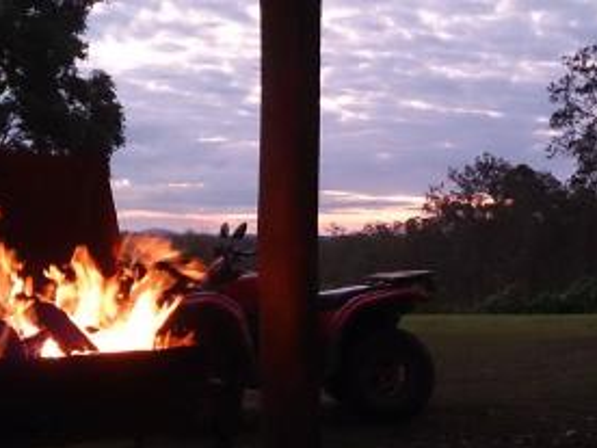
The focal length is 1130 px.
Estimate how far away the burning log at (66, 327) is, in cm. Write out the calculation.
Opposite edges: (34, 296), (90, 352)
Real span ≈ 25.6 cm
Span in the image = √((90 − 34)² + (352 − 296)²) = 79 px
Distance from the camera = focal length × real span / span in the image = 1130 × 25.6 / 79 = 366.2 cm
